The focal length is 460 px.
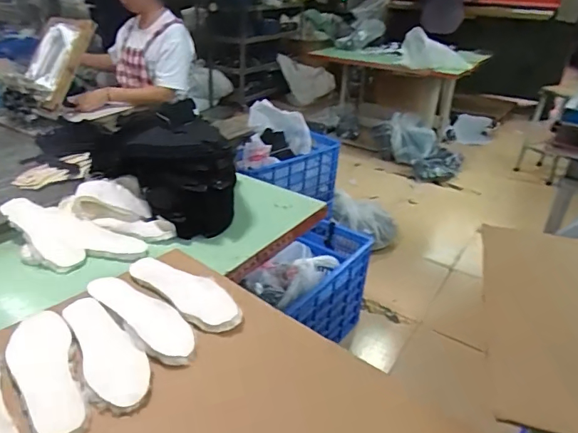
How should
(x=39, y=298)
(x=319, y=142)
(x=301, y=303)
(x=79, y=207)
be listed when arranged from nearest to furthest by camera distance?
(x=39, y=298) → (x=79, y=207) → (x=301, y=303) → (x=319, y=142)

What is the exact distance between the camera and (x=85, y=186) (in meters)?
1.127

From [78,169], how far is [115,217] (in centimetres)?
26.8

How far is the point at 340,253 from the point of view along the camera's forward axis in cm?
179.6

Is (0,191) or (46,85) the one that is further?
(46,85)

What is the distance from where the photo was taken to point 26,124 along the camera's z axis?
1598 millimetres

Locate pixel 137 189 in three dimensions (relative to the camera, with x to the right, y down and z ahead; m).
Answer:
(-0.392, -0.071, 1.177)

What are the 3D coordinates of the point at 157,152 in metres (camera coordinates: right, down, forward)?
(-0.300, -0.147, 1.042)

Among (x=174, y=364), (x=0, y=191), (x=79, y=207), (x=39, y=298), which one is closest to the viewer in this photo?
(x=174, y=364)

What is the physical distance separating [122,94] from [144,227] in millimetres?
914

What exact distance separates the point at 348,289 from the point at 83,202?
0.997 meters

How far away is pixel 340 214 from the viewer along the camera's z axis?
227.6 cm

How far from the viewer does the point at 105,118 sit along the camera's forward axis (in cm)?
173.5

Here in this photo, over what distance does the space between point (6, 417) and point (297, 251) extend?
4.135 ft

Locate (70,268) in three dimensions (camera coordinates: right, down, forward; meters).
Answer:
(-0.460, 0.109, 0.956)

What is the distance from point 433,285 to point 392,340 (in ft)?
1.925

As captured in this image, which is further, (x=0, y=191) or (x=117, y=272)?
(x=0, y=191)

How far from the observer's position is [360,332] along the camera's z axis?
1.905 metres

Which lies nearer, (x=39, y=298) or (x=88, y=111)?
(x=39, y=298)

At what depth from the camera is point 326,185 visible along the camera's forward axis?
7.047 ft

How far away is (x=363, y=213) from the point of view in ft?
7.502

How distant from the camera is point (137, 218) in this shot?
1084 millimetres

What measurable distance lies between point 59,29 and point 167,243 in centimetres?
108.4
